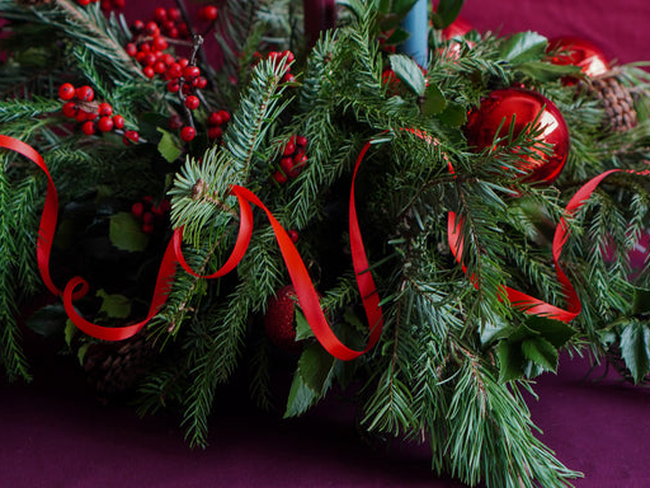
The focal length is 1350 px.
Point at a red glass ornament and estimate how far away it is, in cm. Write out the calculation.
Position in the image: (522, 120)
Edge pixels: (481, 103), (566, 155)
Size in the image = sqrt((566 - 481)**2 + (155 - 103)**2) = 100 px
True size ~ 6.7 cm
Distance from the camera = focal length * true size / size in the image = 1350 * 6.7 / 100 = 90.5 cm
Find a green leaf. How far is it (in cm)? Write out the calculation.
Position in the image: (310, 380)
Edge pixels: (293, 416), (324, 350)
Size in the image = sqrt((324 - 293)**2 + (416 - 350)**2) = 73 px
True size ~ 4.5 cm
Distance from the camera = focal length * true size / size in the image = 1350 * 4.5 / 73 = 83.2 cm
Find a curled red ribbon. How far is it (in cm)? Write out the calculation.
Position in the image: (236, 258)
Edge pixels: (64, 291), (368, 271)
Size in the image = sqrt((368 - 64)**2 + (291 - 271)**2) = 305 px
True size ~ 18.7 cm
Distance from the camera = focal length * true size / size in the image = 1350 * 18.7 / 305 = 82.8 cm
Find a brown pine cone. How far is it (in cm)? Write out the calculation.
Position in the image: (117, 364)
Edge pixels: (88, 380), (152, 343)
Size in the image = sqrt((152 - 88)**2 + (380 - 343)**2) = 74 px
True size ~ 5.0 cm
Distance from the camera = focal length * true size / size in the image = 1350 * 5.0 / 74 = 91.2 cm
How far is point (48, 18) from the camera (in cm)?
102.7
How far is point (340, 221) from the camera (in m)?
0.928
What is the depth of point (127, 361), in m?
0.897
